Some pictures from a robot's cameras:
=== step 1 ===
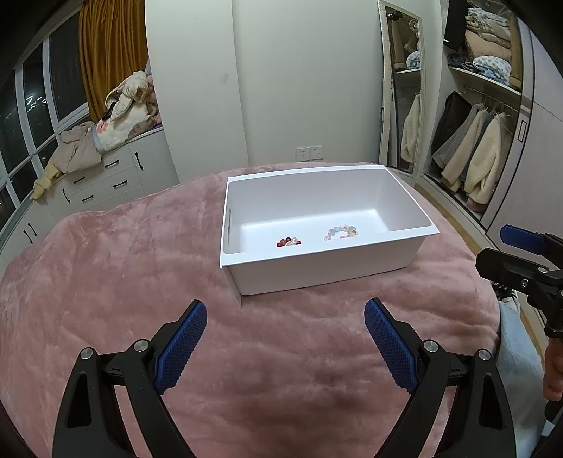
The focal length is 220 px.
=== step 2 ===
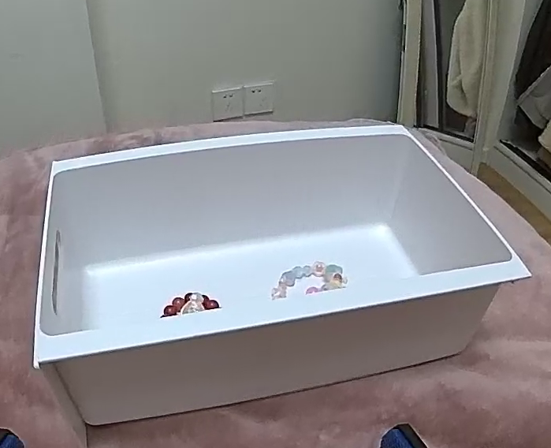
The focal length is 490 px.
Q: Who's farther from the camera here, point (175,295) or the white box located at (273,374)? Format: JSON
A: {"value": "point (175,295)"}
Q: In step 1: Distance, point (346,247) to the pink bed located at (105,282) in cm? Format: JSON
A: {"value_cm": 43.5}
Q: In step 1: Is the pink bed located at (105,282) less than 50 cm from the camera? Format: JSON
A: {"value": true}
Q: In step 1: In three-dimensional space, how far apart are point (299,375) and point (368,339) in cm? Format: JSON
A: {"value_cm": 10.2}
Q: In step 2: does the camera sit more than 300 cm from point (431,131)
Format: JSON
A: {"value": false}
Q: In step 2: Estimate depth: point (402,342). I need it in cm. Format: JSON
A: {"value_cm": 30.0}
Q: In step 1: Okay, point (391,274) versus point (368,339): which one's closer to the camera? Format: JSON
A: {"value": "point (368,339)"}
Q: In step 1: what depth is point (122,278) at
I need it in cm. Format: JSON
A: {"value_cm": 32.6}
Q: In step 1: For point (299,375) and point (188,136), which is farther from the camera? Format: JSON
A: {"value": "point (188,136)"}
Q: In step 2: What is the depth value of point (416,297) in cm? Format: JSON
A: {"value_cm": 25.1}
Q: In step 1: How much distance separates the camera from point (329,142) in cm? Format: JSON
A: {"value_cm": 120.7}
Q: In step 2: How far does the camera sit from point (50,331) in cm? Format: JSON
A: {"value_cm": 23.0}
